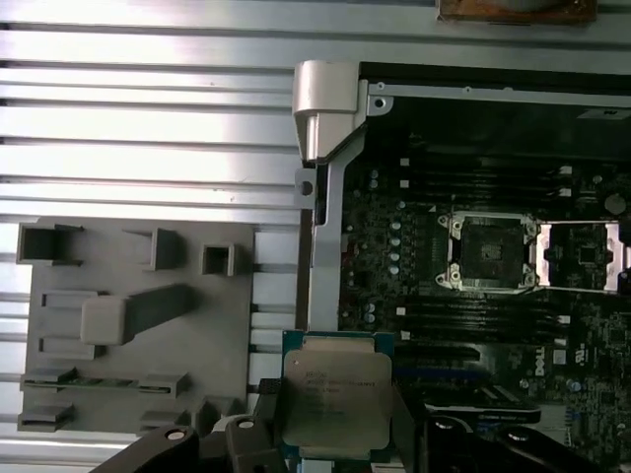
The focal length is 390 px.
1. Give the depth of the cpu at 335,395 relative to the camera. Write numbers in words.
Fifteen centimetres.
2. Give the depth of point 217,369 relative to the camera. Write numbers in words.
Thirty-eight centimetres.
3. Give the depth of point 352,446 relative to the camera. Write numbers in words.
Fifteen centimetres.
